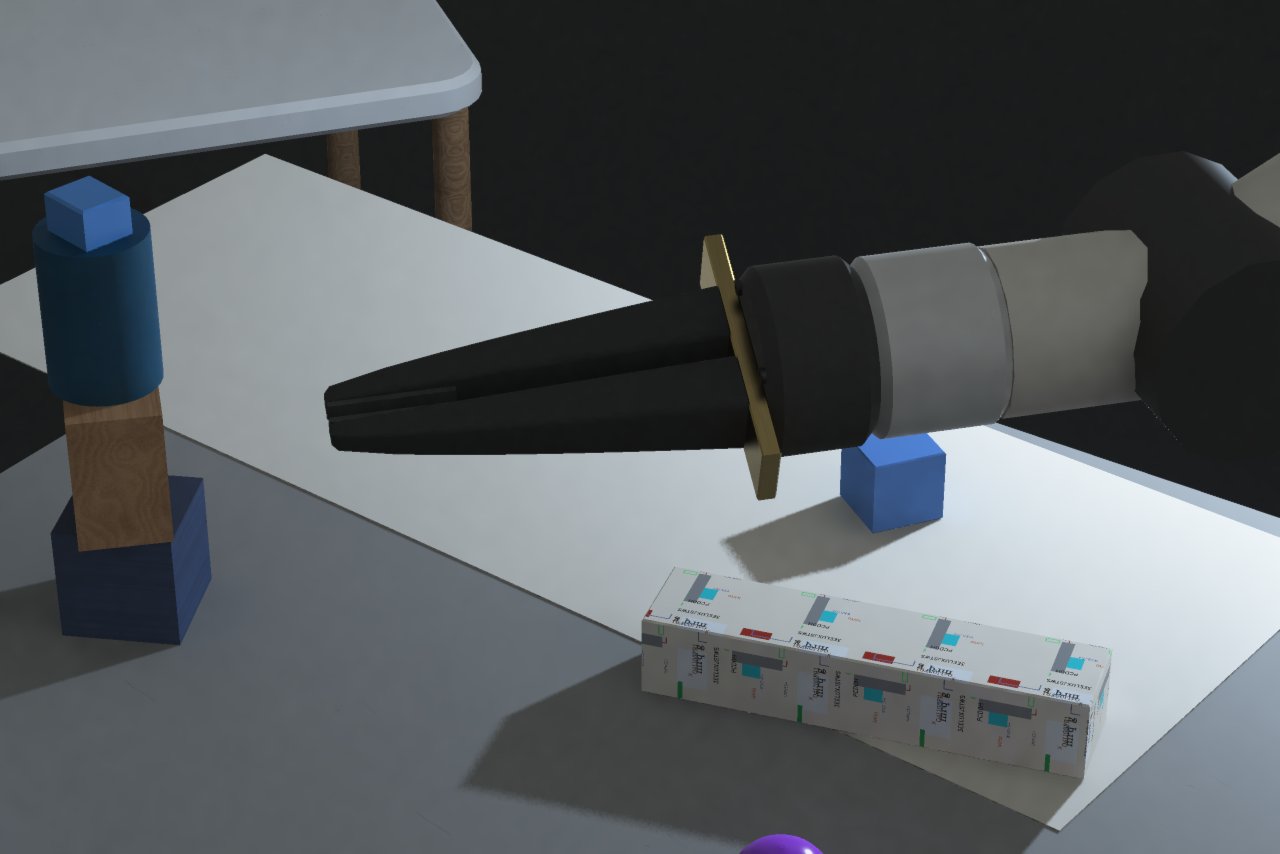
1. Estimate depth: the box at (x=877, y=671). Roughly is fine. Tell me briefly.
Roughly 4 feet.
2. What's the range from the camera to the block at (x=88, y=213)? Roughly is fine. Tell me briefly.
About 4 feet.
3. how far away is the cylinder at (x=99, y=316) from the camera in this shot
Roughly is fine. Tell me briefly.
Somewhere near 4 feet.
4. Camera distance of point (x=717, y=681)? Roughly is fine. Answer in a sentence.
It's 4 feet away.
5. Estimate the distance between the camera and point (x=913, y=655). Roughly is fine. Tell me briefly.
4 feet, roughly.
6. depth of point (x=450, y=15) relative to point (x=566, y=425), how much more
Roughly is fine. Answer in a sentence.
Point (x=450, y=15) is 9 feet farther back.
